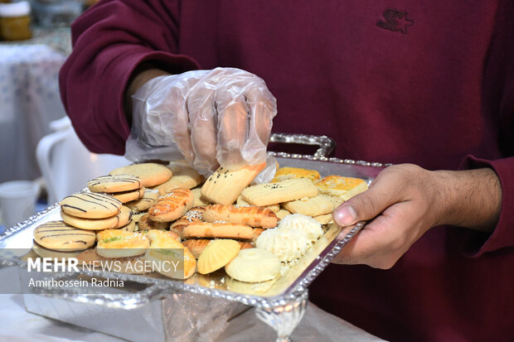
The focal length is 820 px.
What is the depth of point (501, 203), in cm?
78.8
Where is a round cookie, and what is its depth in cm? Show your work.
Location: (99, 222)
Edges: (63, 220), (130, 219)
Size in the image = √((130 − 63)² + (220 − 219)²) = 67 px
Real size ≈ 5.8 cm
Distance = focal length × real size / size in the image = 820 × 5.8 / 67 = 71.0 cm
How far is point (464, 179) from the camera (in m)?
0.798
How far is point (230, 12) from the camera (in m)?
0.949
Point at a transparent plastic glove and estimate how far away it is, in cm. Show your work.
Location: (203, 119)
Edges: (132, 126), (276, 113)
Size in the image = √((276 − 132)² + (126 − 113)²) = 145 px
Real size ≈ 13.9 cm
Distance = focal length × real size / size in the image = 820 × 13.9 / 145 = 78.6 cm
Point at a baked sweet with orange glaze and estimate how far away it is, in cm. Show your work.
Location: (241, 215)
Edges: (204, 212), (278, 219)
Size in the image = √((278 − 204)² + (219 − 212)²) = 74 px
Real size ≈ 6.6 cm
Distance = focal length × real size / size in the image = 820 × 6.6 / 74 = 73.1 cm
